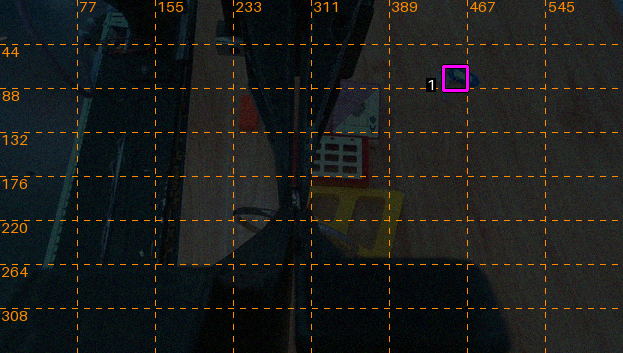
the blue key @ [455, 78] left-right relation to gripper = right
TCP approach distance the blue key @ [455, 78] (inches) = 13
